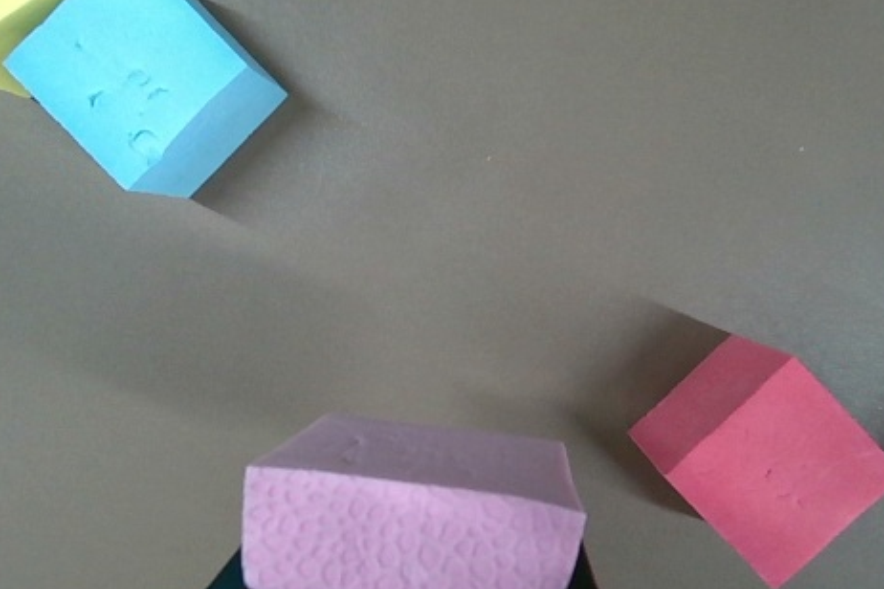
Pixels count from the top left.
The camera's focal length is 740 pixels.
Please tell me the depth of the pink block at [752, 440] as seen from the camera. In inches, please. about 10.1in
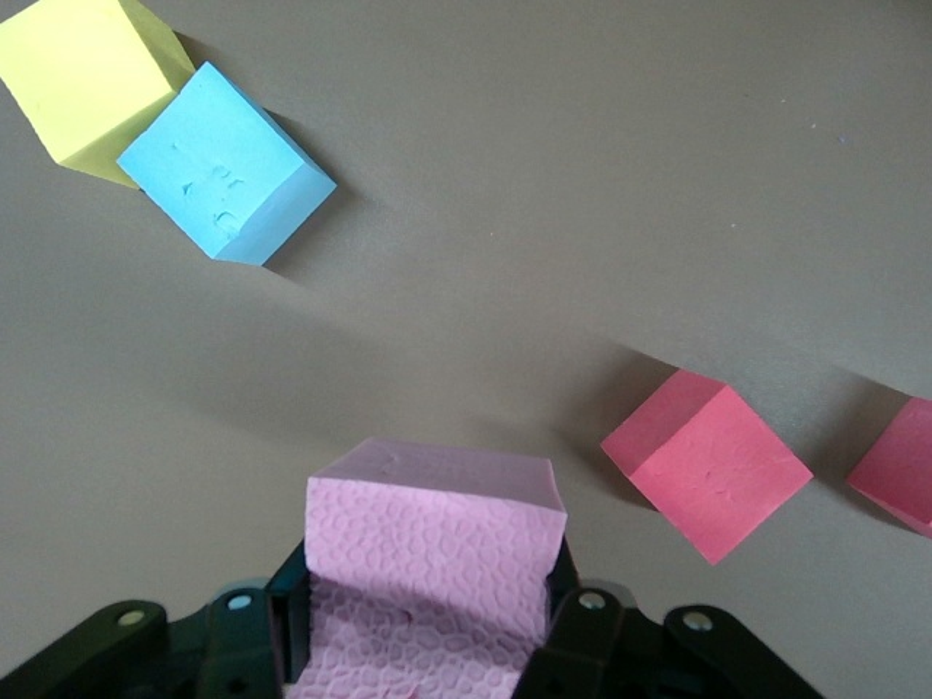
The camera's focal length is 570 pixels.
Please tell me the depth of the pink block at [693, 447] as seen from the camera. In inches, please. about 10.0in
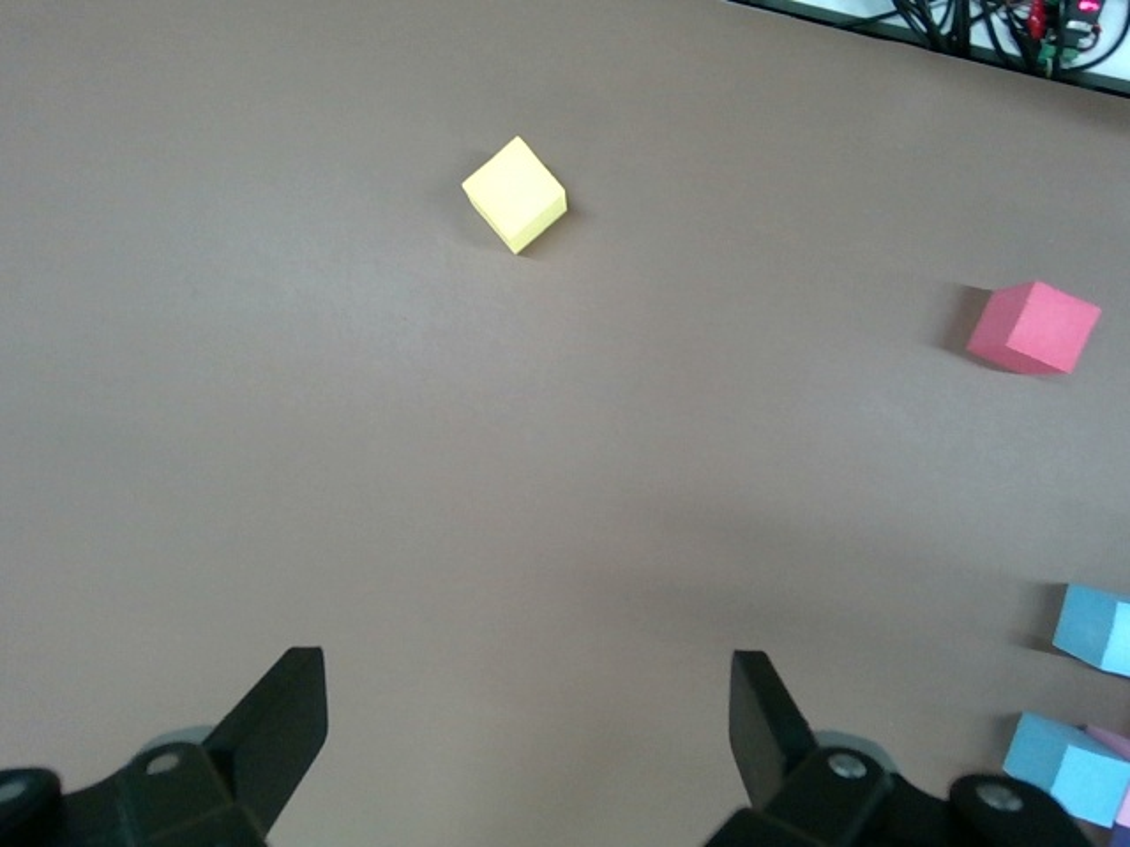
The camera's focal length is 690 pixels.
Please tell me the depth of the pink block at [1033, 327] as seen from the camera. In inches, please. about 22.1in
